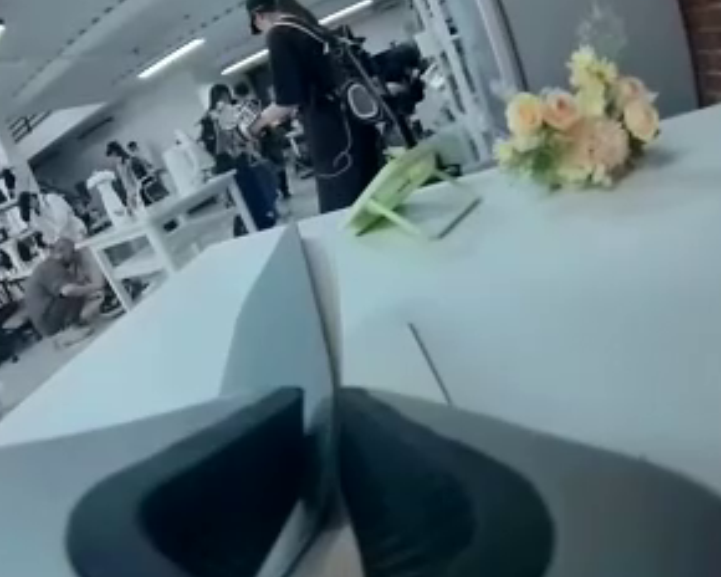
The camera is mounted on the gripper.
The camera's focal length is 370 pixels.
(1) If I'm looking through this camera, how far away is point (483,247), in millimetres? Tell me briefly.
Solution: From the lens, point (483,247) is about 386 millimetres away.
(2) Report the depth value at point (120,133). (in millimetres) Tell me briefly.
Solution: The estimated depth of point (120,133) from the camera is 3776 millimetres.
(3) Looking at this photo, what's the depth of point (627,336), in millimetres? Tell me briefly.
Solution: Relative to the camera, point (627,336) sits at a depth of 220 millimetres.
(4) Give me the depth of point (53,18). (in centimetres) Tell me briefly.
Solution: From where the picture was taken, point (53,18) is about 234.3 centimetres away.
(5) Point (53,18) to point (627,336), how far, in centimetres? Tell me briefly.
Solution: Point (53,18) and point (627,336) are 460.1 centimetres apart.
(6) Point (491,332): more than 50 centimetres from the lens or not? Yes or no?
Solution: No
